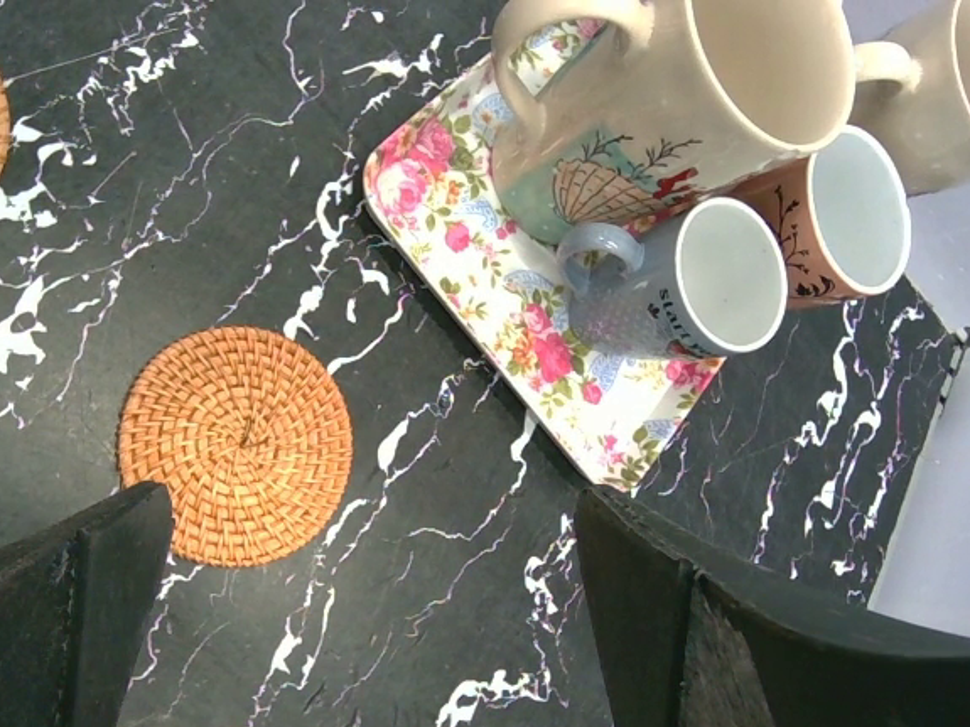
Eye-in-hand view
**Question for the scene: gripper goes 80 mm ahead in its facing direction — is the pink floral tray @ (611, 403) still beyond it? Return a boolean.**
true

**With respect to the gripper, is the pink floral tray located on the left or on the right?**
right

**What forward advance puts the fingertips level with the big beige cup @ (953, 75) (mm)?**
~240 mm

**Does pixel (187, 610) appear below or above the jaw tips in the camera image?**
below

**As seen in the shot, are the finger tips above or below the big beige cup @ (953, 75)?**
below

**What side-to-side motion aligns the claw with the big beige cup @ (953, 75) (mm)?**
right 258 mm

